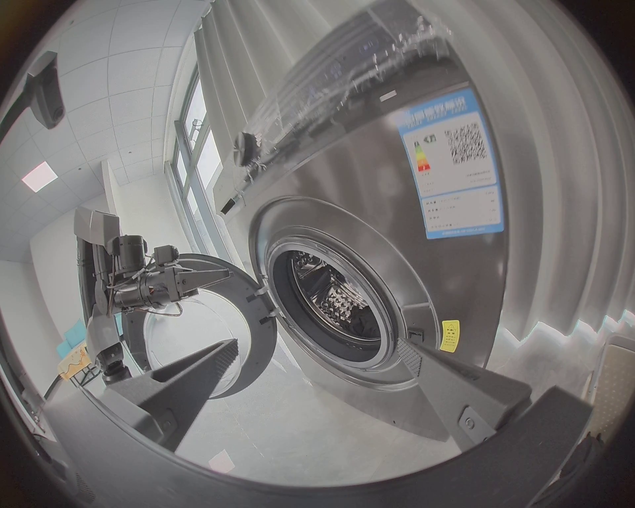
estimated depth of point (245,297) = 17 inches.
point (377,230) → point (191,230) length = 154 inches.
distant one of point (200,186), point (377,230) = Point (200,186).
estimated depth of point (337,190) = 7 inches.
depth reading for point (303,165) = 8 inches.
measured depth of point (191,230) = 119 inches.
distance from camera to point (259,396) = 25 inches.
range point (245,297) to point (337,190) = 15 inches.
